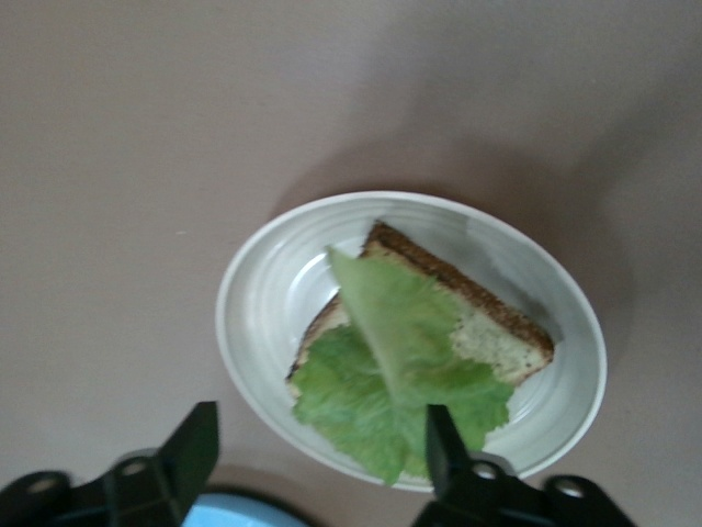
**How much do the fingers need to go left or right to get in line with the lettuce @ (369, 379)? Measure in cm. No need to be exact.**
2 cm to the right

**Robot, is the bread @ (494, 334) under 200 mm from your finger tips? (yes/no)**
yes

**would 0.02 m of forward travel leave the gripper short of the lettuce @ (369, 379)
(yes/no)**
yes

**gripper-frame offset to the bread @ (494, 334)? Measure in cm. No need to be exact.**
8 cm to the right / 2 cm up / 4 cm forward

